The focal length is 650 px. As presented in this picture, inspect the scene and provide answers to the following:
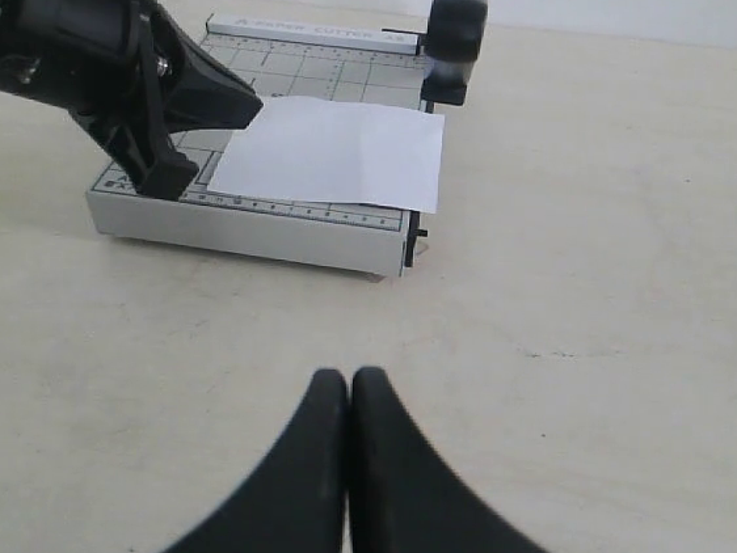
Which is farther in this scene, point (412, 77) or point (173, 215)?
point (412, 77)

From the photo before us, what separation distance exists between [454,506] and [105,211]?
329mm

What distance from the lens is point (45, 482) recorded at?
27.8cm

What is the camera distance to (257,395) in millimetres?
312

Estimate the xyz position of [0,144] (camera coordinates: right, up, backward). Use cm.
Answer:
(-25.3, 9.1, -43.9)

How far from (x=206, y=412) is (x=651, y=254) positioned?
0.886 feet

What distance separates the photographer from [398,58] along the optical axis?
1.559ft

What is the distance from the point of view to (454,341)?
0.340 meters

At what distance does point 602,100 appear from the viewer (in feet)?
1.701

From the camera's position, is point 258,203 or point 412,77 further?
point 412,77

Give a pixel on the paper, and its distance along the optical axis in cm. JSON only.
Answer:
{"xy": [337, 151], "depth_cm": 38.4}

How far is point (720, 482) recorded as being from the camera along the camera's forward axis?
0.967 ft

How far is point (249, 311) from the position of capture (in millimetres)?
347

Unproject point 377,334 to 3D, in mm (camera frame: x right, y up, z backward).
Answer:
(4, -30, -340)

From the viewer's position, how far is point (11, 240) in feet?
1.231

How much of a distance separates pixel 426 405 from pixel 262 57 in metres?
0.292

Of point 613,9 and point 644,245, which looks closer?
point 644,245

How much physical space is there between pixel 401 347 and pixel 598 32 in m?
0.426
